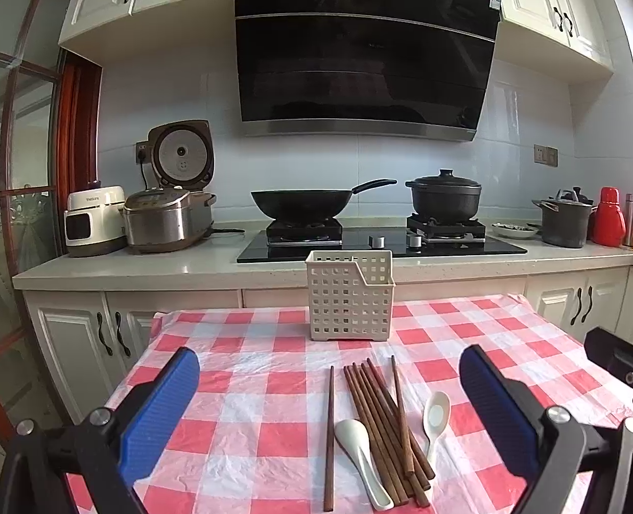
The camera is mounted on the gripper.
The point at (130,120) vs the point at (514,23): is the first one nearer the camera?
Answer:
no
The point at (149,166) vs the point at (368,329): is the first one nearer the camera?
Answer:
no
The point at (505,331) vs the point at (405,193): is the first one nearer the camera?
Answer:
yes
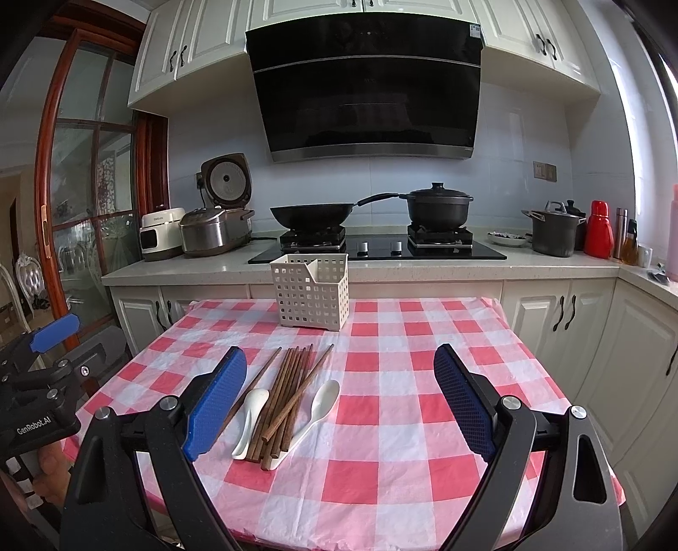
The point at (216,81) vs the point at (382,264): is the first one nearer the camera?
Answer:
no
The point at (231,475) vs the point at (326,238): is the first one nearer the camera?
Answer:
yes
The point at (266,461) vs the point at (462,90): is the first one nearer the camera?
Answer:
yes
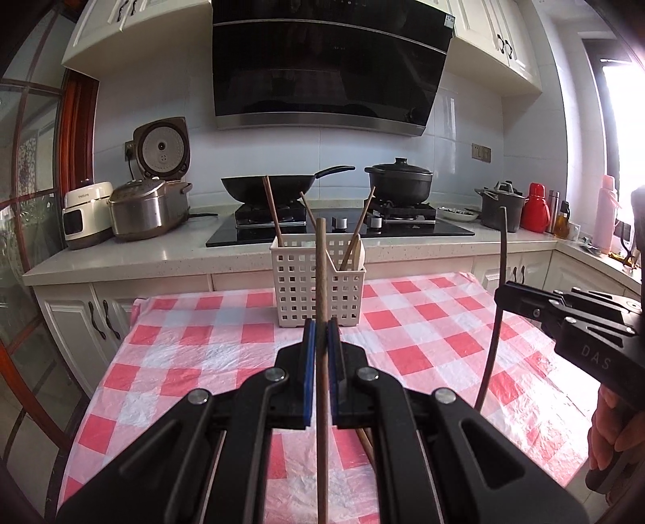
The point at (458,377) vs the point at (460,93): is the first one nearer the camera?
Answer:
yes
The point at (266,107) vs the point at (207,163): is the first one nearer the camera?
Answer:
yes
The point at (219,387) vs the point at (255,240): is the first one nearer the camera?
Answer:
yes
